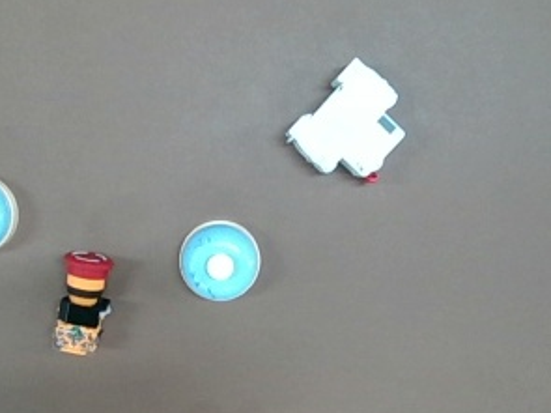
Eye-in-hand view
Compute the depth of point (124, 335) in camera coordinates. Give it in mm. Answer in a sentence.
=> It's roughly 579 millimeters from the lens.
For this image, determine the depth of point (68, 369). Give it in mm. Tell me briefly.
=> Somewhere near 577 millimeters.
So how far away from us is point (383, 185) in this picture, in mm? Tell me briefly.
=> Around 588 millimeters.
